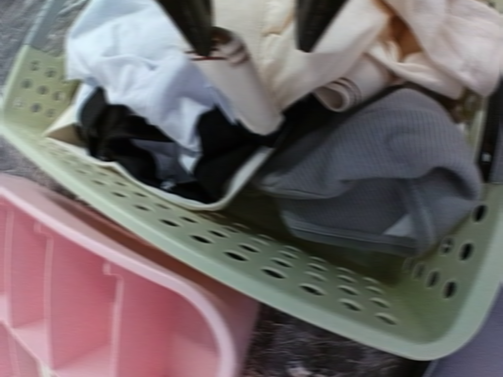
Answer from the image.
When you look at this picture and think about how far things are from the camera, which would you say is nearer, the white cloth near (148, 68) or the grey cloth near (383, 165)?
The closer one is the grey cloth.
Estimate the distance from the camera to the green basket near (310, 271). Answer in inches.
Close to 4.2 inches.
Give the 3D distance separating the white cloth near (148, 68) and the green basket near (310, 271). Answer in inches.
roughly 4.8 inches
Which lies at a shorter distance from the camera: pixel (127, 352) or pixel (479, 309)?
Pixel (479, 309) sits closer.
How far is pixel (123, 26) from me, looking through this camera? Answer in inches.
Estimated at 5.4 inches.
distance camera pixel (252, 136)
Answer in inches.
The depth is 4.8 inches.
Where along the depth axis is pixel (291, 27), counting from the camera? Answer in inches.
Roughly 3.8 inches.
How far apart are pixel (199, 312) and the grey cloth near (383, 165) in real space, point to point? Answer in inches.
Roughly 5.7 inches in a straight line.
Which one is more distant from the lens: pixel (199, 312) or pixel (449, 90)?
The farther one is pixel (199, 312).
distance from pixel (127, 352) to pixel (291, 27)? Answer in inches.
I get 6.8 inches.
